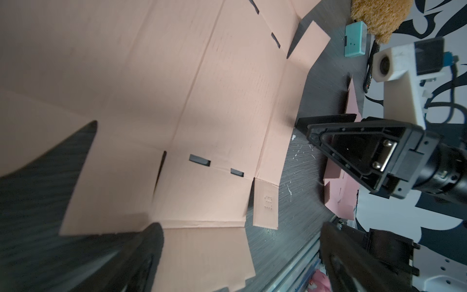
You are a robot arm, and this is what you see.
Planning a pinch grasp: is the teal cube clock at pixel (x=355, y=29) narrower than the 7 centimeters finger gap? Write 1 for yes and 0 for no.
1

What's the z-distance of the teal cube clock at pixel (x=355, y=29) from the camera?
I'd estimate 35 centimeters.

